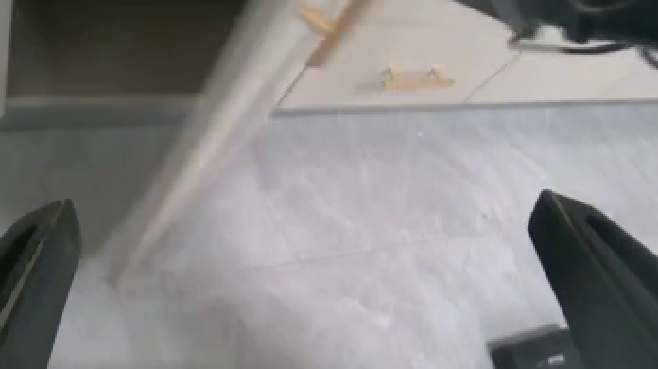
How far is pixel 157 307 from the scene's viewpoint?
83.4 centimetres

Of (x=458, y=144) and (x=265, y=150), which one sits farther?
(x=458, y=144)

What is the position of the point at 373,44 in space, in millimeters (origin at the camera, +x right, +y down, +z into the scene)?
(59, -196, 891)

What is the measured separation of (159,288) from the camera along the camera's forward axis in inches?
33.44

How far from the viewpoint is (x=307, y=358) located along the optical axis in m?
0.908

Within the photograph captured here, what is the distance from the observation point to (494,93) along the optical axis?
3.993ft

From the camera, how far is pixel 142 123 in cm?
94.4

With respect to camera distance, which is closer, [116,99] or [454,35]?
[116,99]

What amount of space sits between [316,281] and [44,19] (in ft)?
1.804

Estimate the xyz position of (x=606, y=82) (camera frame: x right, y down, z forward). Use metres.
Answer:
(0.579, -0.212, 1.369)

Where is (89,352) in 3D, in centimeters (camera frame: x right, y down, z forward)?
(-32.0, 22.4, 76.2)

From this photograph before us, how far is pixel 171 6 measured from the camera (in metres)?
0.863

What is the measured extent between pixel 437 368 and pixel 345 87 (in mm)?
485

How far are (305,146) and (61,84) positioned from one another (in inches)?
18.25

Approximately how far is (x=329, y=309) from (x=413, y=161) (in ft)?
1.240

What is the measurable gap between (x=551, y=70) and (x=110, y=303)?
2.956 ft

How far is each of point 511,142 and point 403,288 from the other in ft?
1.614

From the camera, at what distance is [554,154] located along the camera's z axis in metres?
1.428

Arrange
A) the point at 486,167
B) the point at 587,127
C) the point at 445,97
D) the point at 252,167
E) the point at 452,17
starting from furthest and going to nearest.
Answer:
the point at 587,127 → the point at 486,167 → the point at 445,97 → the point at 252,167 → the point at 452,17

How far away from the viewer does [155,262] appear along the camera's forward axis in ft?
2.854

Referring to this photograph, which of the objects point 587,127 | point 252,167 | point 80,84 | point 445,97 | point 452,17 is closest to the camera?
point 80,84

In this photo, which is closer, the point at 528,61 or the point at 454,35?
the point at 454,35

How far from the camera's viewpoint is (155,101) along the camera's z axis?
81.7 cm
